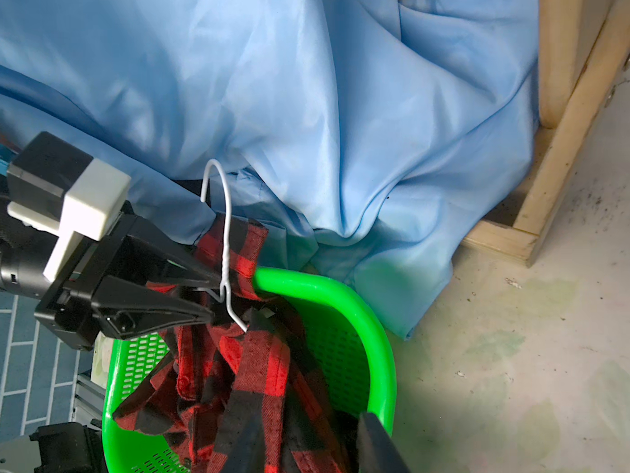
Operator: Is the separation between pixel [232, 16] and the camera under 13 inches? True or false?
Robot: true
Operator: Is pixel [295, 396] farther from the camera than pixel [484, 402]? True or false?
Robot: false
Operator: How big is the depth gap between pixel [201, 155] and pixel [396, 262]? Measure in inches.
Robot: 1.5 inches
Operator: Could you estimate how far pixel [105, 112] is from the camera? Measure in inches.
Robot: 8.9 inches
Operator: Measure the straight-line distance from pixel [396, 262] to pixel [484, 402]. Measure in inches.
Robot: 4.7 inches
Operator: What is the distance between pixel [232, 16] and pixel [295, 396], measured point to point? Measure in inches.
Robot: 9.5 inches
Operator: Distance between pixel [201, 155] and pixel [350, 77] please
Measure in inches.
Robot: 5.8 inches
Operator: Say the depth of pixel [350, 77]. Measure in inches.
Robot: 10.2 inches
